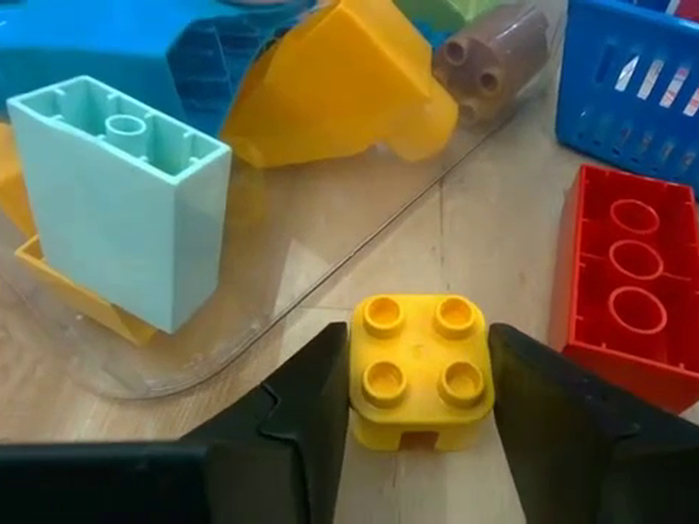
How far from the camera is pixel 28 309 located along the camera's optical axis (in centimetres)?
13.9

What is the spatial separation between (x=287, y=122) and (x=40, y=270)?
0.08m

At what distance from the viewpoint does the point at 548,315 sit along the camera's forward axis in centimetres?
13.1

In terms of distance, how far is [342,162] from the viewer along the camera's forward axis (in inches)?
6.87

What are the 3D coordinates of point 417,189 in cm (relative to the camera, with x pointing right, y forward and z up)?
(2.4, 16.5, 2.5)

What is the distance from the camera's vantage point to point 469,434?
0.10 meters

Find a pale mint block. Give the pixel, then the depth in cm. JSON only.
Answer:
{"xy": [123, 197], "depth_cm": 8.2}

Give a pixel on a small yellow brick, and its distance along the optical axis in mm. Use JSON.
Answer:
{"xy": [420, 368], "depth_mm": 101}

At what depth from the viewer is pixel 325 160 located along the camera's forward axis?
0.575ft

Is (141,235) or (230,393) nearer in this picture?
(141,235)

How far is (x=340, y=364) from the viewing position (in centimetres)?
8.6

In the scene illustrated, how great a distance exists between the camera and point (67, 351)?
5.12 inches

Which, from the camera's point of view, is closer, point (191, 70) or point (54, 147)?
point (54, 147)

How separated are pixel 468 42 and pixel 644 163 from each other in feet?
0.24

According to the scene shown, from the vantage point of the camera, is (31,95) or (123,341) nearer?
(31,95)

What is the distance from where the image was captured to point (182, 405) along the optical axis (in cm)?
11.9

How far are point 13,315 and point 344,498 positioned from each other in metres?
0.11

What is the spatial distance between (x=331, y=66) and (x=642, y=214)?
0.322 feet

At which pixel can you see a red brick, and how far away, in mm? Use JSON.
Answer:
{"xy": [635, 284], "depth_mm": 111}

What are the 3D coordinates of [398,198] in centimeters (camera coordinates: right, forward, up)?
(1.7, 16.3, 2.2)
